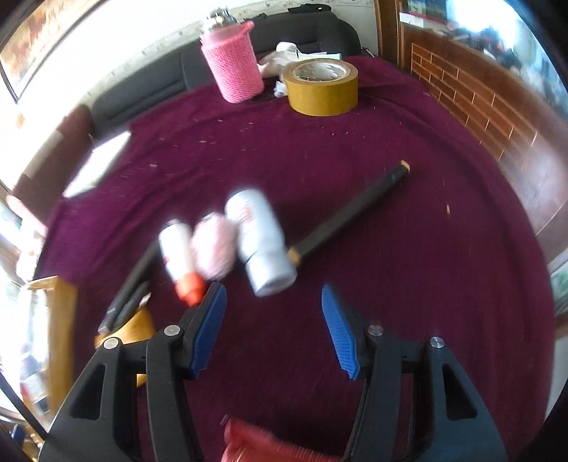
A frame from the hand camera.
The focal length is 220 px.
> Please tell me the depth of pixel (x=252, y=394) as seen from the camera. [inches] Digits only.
4.7
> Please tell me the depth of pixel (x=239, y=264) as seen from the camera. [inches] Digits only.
6.8
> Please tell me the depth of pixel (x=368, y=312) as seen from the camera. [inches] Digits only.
5.2
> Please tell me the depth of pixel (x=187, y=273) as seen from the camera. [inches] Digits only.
6.3
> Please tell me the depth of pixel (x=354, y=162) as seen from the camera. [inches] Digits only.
8.0
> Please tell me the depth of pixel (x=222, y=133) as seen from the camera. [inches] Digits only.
11.2
